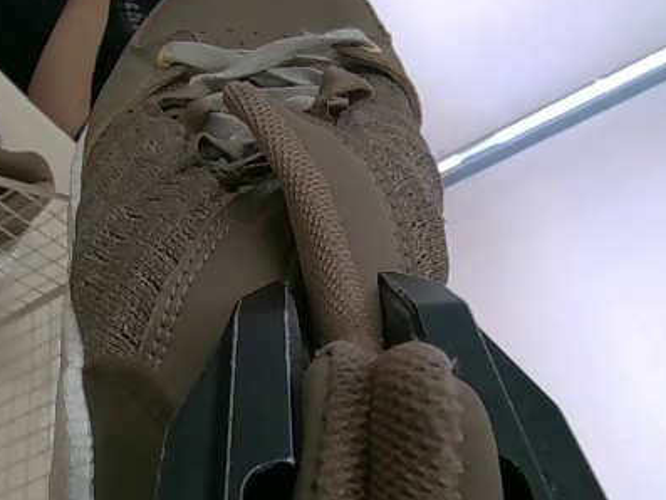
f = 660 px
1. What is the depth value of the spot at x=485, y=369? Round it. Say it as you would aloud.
Seven centimetres.
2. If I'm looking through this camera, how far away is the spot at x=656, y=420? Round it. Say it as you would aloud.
Seventy-six centimetres.
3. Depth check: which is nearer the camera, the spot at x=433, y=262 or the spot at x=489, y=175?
The spot at x=433, y=262.
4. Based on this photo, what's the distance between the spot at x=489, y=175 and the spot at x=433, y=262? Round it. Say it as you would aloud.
Ninety-three centimetres.
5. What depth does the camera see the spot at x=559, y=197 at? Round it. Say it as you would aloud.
Ninety-six centimetres.
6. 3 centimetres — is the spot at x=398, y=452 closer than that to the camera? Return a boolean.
False
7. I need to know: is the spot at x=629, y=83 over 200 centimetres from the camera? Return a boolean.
False
